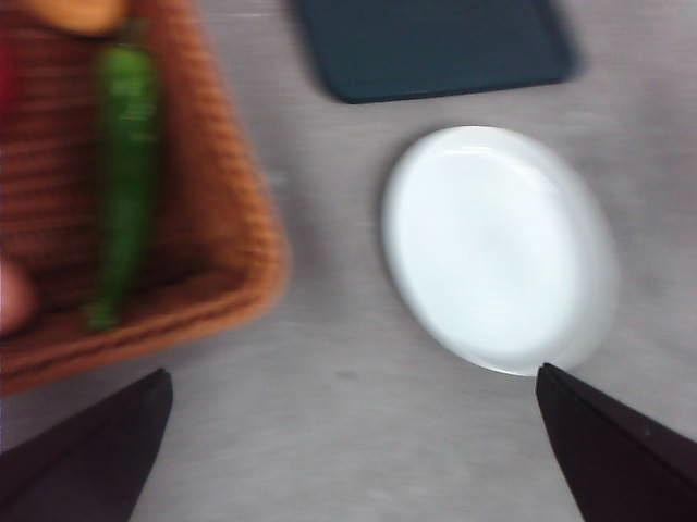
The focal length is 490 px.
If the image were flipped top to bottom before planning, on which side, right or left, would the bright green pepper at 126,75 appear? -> left
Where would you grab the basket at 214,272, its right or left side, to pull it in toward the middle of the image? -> right
